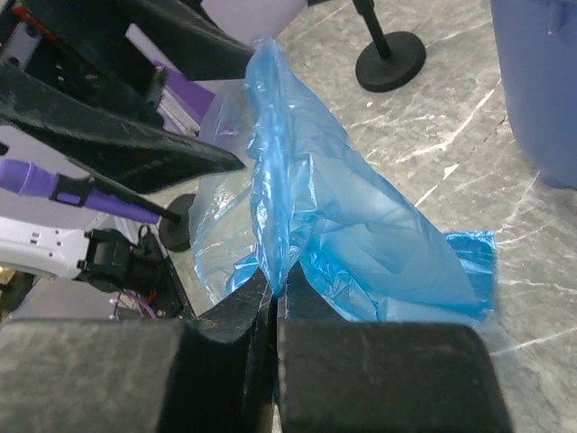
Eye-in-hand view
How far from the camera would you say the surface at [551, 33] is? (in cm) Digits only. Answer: 20.3
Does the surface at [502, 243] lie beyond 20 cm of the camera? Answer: yes
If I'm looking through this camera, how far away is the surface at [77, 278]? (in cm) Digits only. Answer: 51.4
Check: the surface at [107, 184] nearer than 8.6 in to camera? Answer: no
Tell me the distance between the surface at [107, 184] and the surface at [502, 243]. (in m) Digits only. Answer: 0.541
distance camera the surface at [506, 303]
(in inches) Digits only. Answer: 14.3
